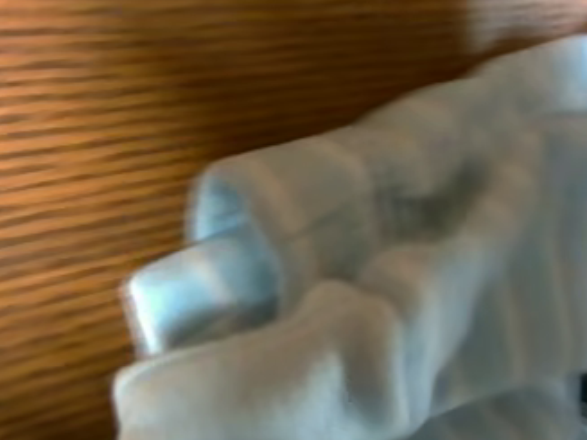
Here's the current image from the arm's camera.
Prompt: Estimate how far from the lens the point at (166, 74) is. [mm]
Response: It's about 83 mm away.

Prompt: Judging by depth only, is the point at (372, 47) nearer to the viewer than the point at (74, 60)?
Response: no

Prompt: Distance from camera: which is greater, the point at (279, 58) or the point at (544, 103)?
Response: The point at (544, 103) is the farther one.

Prompt: Give me the depth of the point at (420, 379). [mm]
Response: It's 97 mm away.

Prompt: From the point at (544, 103), how far is the point at (166, 74)? [mm]
Response: Looks like 74 mm.

